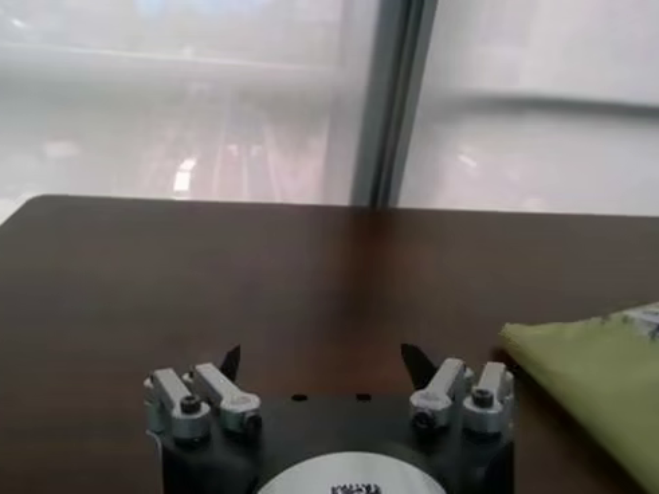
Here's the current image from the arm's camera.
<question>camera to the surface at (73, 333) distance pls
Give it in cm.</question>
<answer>Maybe 37.0 cm.</answer>
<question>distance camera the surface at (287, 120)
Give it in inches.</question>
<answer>Approximately 28.8 in.</answer>
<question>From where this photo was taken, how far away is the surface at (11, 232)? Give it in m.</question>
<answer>Somewhere near 0.491 m.</answer>
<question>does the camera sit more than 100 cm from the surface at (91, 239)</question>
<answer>No.</answer>
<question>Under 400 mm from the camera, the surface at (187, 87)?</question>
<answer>No.</answer>
